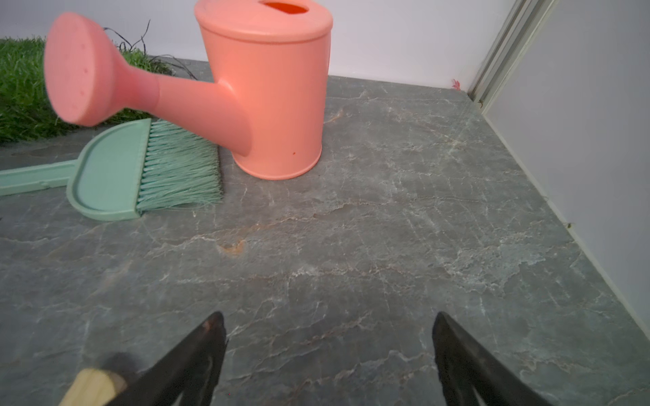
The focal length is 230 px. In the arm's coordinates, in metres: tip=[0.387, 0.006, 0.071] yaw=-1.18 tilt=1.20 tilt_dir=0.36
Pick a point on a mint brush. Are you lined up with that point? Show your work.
Mint brush: at (140, 172)
Going straight down, the gripper lands at: (320, 355)
Gap right in the image ≈ -0.162 m
Gap up in the image ≈ 0.121 m
Image right, in the arm's axes = (cos(yaw), sin(yaw)) = (cos(-1.18), sin(-1.18)) = (0.381, -0.925)
Image up, in the arm's axes = (-sin(yaw), cos(yaw)) = (0.925, 0.381)
Move = gap right * image right + gap up * image up = -0.162 * (0.381, -0.925) + 0.121 * (0.925, 0.381) = (0.050, 0.196) m
Target = tip + move = (0.387, 0.006) + (0.050, 0.196) = (0.437, 0.202) m
Distance to move = sqrt(0.050^2 + 0.196^2) = 0.202 m
Lined up (within 0.02 m)? 0.202 >= 0.02, so no
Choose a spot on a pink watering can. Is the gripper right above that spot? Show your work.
Pink watering can: at (267, 91)
Going straight down, the gripper lands at: (320, 355)
Gap right in the image ≈ -0.045 m
Gap up in the image ≈ 0.127 m
Image right, in the arm's axes = (cos(yaw), sin(yaw)) = (cos(-1.18), sin(-1.18)) = (0.381, -0.925)
Image up, in the arm's axes = (-sin(yaw), cos(yaw)) = (0.925, 0.381)
Move = gap right * image right + gap up * image up = -0.045 * (0.381, -0.925) + 0.127 * (0.925, 0.381) = (0.100, 0.090) m
Target = tip + move = (0.387, 0.006) + (0.100, 0.090) = (0.487, 0.096) m
Distance to move = sqrt(0.100^2 + 0.090^2) = 0.135 m
Lined up (within 0.02 m)? 0.135 >= 0.02, so no
